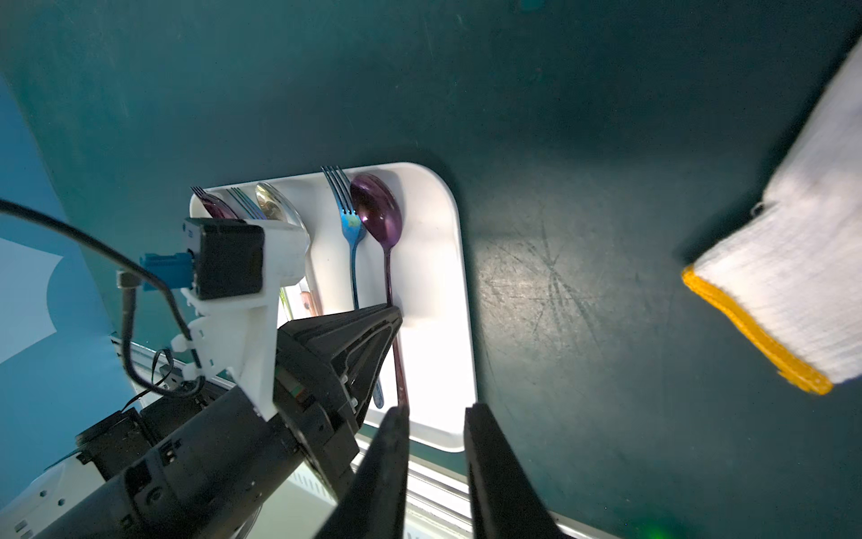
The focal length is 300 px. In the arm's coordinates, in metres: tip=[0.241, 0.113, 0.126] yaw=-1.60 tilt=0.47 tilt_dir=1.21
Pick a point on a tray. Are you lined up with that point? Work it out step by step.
Tray: at (429, 285)
Where the gripper would land: (517, 290)
Gap right in the picture ≈ -0.064 m
Gap up in the picture ≈ -0.008 m
Picture right, in the arm's axes = (cos(yaw), sin(yaw)) = (cos(-1.60), sin(-1.60)) = (-0.029, -1.000)
Picture up, in the arm's axes = (-sin(yaw), cos(yaw)) = (1.000, -0.029)
Move = gap right · picture right + gap up · picture up = -0.064 · (-0.029, -1.000) + (-0.008) · (1.000, -0.029) = (-0.006, 0.064) m
New position = tip + move = (0.241, 0.113) + (-0.006, 0.064) = (0.235, 0.177) m
Length of the move = √((-0.006)² + 0.064²) = 0.064 m
Lined up (within 0.02 m)? 0.064 ≥ 0.02, so no
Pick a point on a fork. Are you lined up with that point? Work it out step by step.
Fork: at (339, 184)
Where the gripper would land: (517, 290)
Gap right in the picture ≈ -0.132 m
Gap up in the picture ≈ 0.058 m
Picture right, in the arm's axes = (cos(yaw), sin(yaw)) = (cos(-1.60), sin(-1.60)) = (-0.029, -1.000)
Picture up, in the arm's axes = (-sin(yaw), cos(yaw)) = (1.000, -0.029)
Move = gap right · picture right + gap up · picture up = -0.132 · (-0.029, -1.000) + 0.058 · (1.000, -0.029) = (0.062, 0.130) m
New position = tip + move = (0.241, 0.113) + (0.062, 0.130) = (0.303, 0.243) m
Length of the move = √(0.062² + 0.130²) = 0.144 m
Lined up (within 0.02 m)? 0.144 ≥ 0.02, so no
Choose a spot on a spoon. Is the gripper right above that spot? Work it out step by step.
Spoon: at (375, 205)
Where the gripper would land: (517, 290)
Gap right in the picture ≈ -0.095 m
Gap up in the picture ≈ 0.047 m
Picture right, in the arm's axes = (cos(yaw), sin(yaw)) = (cos(-1.60), sin(-1.60)) = (-0.029, -1.000)
Picture up, in the arm's axes = (-sin(yaw), cos(yaw)) = (1.000, -0.029)
Move = gap right · picture right + gap up · picture up = -0.095 · (-0.029, -1.000) + 0.047 · (1.000, -0.029) = (0.050, 0.094) m
New position = tip + move = (0.241, 0.113) + (0.050, 0.094) = (0.291, 0.207) m
Length of the move = √(0.050² + 0.094²) = 0.106 m
Lined up (within 0.02 m)? 0.106 ≥ 0.02, so no
